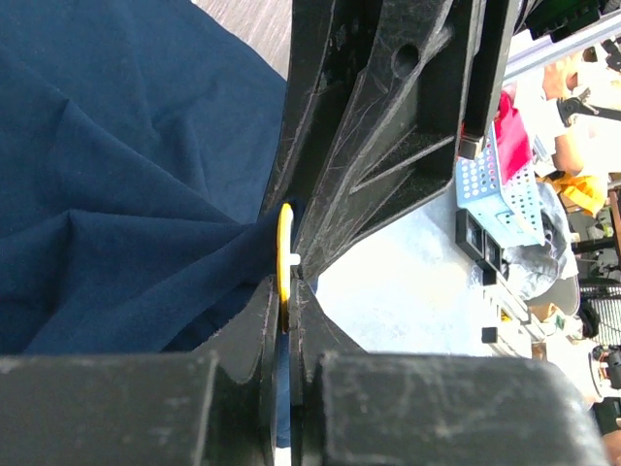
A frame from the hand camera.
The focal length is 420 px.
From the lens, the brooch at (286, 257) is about 12.9 cm away.
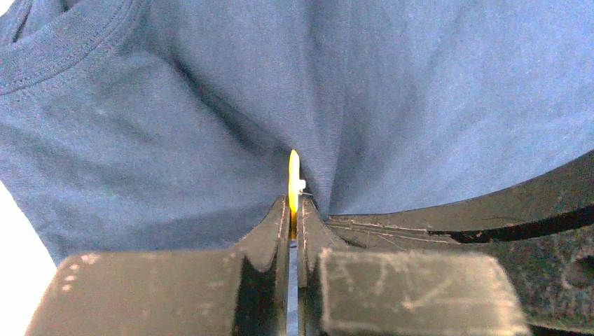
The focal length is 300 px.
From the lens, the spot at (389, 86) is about 18.2 cm away.
